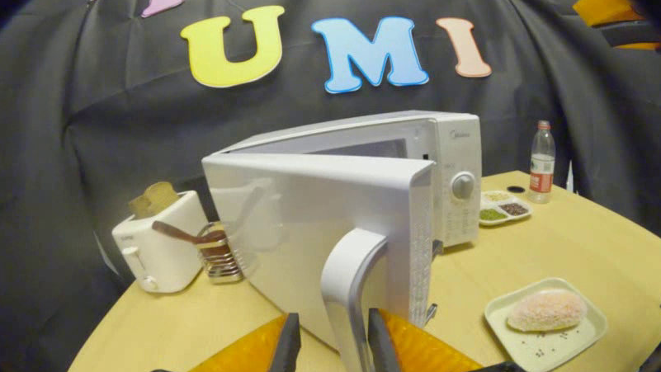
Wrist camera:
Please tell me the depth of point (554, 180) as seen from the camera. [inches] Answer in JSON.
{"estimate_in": 32.8}
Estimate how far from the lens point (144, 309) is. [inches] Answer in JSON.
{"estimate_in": 14.8}
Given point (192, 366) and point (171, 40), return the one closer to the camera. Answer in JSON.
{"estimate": "point (192, 366)"}
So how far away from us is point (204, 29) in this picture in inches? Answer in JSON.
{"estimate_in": 26.4}
